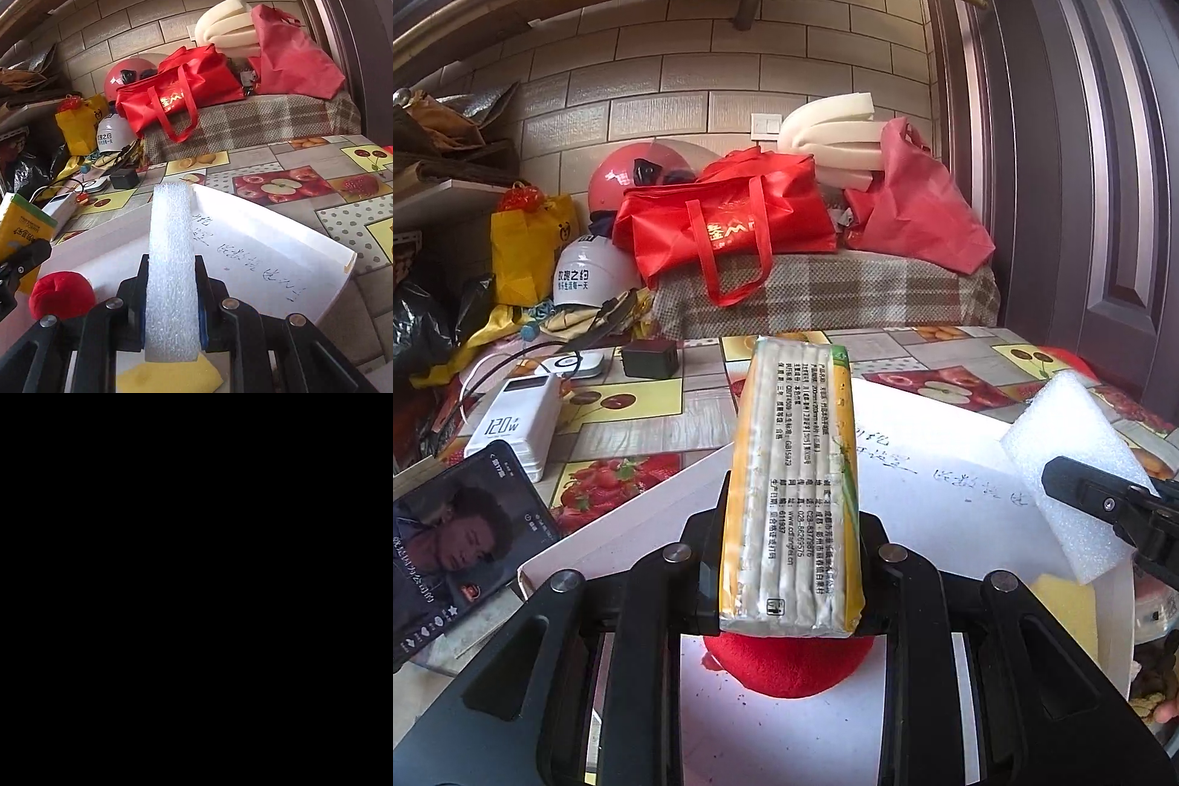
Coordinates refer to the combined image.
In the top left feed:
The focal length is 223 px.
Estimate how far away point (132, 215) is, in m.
0.302
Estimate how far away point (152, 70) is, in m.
0.739
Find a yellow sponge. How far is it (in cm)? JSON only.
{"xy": [168, 388], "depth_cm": 9.6}
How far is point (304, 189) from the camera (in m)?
0.305
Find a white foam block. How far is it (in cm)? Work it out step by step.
Location: (171, 273)
Edges: (148, 274), (194, 271)
Size in pixels = √((194 - 148)² + (274 - 271)²) = 46 px
True size ≈ 1.8 cm
Distance from the camera = focal length × true size / size in pixels = 223 × 1.8 / 46 = 8.7 cm
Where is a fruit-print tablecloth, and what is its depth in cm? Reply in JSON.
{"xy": [354, 212], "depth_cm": 21.9}
